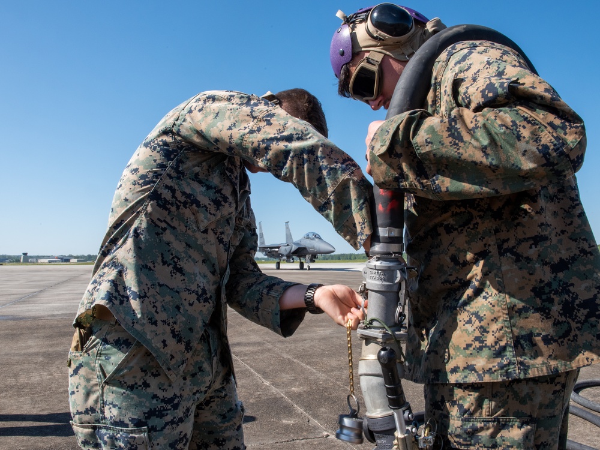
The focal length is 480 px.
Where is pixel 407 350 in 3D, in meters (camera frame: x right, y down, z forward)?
(0.37, 0.43, 1.66)

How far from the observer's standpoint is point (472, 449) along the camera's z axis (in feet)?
4.47

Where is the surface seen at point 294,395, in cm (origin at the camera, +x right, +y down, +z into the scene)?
(-5, 159, 448)

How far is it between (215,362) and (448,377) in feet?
3.10

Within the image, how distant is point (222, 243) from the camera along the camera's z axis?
6.49 feet

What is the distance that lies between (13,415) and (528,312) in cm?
425

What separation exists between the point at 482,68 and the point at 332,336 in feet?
21.5

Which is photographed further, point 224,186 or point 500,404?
point 224,186

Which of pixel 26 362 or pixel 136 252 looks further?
pixel 26 362

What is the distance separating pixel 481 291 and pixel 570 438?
280 centimetres

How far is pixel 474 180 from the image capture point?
1232mm

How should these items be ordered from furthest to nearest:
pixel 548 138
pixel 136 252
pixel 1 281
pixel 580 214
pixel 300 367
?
pixel 1 281 → pixel 300 367 → pixel 136 252 → pixel 580 214 → pixel 548 138

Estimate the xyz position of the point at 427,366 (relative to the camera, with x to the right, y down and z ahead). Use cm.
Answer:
(39, 43, 147)

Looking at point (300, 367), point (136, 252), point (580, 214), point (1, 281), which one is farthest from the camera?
point (1, 281)

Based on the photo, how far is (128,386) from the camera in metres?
1.66

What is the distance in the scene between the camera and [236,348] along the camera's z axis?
658 cm

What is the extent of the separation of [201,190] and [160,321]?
53cm

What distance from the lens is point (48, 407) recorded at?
13.7 ft

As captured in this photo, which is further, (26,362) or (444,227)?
(26,362)

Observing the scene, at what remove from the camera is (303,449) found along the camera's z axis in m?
3.31

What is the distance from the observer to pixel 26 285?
67.6 feet

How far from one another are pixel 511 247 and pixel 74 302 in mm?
13423

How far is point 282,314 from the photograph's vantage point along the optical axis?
6.94 feet
